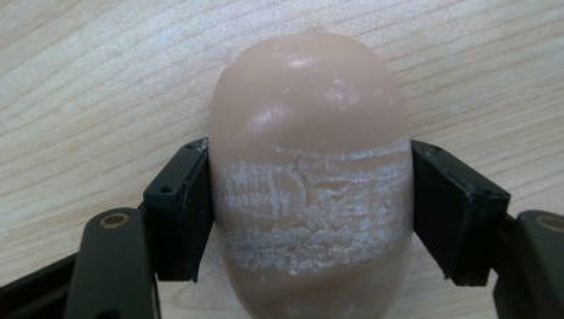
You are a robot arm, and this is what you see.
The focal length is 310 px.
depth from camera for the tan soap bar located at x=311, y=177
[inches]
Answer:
2.8
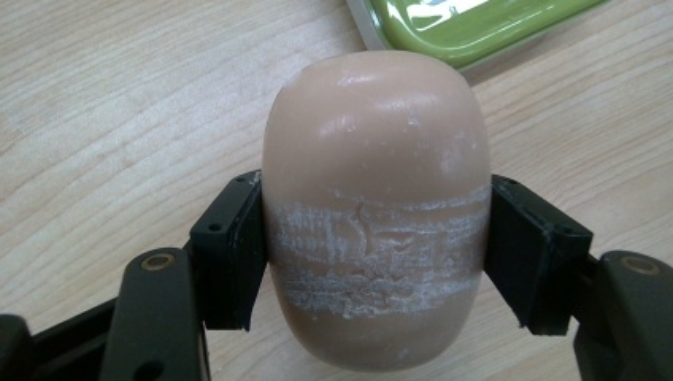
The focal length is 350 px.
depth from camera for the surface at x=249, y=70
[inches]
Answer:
5.2
